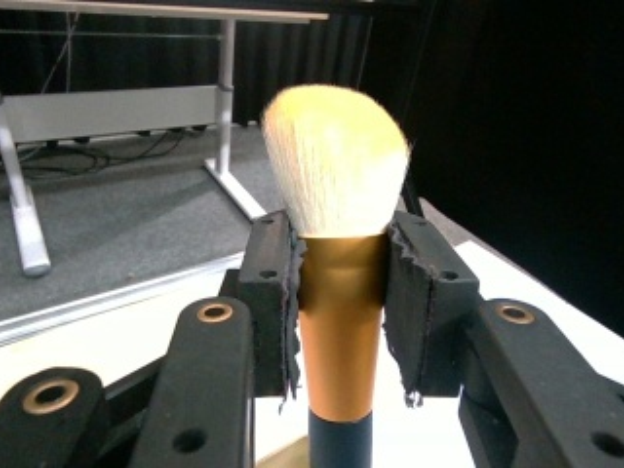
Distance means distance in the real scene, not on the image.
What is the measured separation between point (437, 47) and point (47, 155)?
1625mm

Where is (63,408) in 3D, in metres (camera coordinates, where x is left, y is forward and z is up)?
(0.032, 0.053, -0.022)

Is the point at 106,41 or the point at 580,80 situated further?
the point at 106,41

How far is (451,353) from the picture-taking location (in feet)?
0.250

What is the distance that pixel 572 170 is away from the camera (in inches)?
42.81

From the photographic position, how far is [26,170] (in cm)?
167.5

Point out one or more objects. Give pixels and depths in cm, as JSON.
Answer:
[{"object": "makeup brush", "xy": [340, 293], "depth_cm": 9.1}]

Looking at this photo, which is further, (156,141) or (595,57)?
(156,141)

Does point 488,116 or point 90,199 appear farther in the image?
point 90,199

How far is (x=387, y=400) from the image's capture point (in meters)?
0.324

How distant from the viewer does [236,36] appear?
1956 millimetres

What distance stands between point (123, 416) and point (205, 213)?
1.613 m

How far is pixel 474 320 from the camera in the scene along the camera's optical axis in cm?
7.2

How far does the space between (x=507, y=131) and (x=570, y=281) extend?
1.462ft

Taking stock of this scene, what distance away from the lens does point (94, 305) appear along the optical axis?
1173 millimetres

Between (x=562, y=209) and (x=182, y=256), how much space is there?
1136mm

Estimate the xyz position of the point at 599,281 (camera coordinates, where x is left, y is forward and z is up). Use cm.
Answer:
(-73.7, 109.8, -12.3)

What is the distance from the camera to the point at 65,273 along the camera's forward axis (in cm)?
125.1
